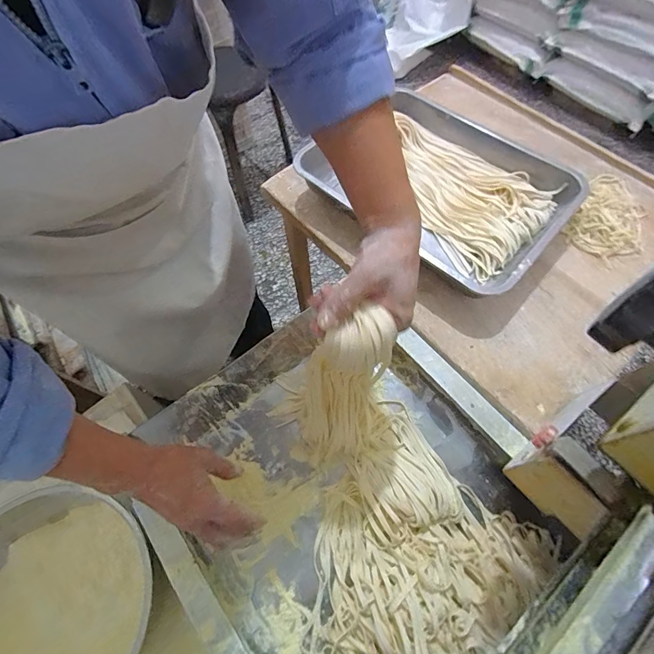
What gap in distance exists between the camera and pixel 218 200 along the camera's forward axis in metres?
0.604

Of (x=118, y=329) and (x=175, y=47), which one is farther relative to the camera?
(x=118, y=329)

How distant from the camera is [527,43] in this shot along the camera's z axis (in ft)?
5.550

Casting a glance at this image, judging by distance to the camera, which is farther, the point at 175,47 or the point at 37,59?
the point at 175,47

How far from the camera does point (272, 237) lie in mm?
1437

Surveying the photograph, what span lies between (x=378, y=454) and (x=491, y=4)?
7.091 ft

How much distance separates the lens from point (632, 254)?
0.589 m

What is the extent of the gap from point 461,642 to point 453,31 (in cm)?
226.0

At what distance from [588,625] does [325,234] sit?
533mm

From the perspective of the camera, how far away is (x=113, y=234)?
515 millimetres

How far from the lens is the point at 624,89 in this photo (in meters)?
1.520

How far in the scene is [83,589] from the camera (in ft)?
1.577

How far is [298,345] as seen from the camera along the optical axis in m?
0.571

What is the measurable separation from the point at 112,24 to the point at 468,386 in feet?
1.612

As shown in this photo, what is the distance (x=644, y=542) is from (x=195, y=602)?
412mm

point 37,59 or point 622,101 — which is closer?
point 37,59

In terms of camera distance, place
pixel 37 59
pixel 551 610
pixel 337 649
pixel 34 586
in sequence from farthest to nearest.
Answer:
pixel 34 586 > pixel 337 649 > pixel 551 610 > pixel 37 59

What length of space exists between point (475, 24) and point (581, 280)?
1.887 meters

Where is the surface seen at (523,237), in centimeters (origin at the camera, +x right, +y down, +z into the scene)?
(30.5, -13.9, 57.8)

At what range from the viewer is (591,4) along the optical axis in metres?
1.427

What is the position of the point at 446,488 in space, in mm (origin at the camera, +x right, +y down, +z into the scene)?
(152, 206, 475)

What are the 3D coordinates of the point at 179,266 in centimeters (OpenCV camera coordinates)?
(-23.3, -9.6, 59.2)

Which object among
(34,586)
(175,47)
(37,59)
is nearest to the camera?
(37,59)
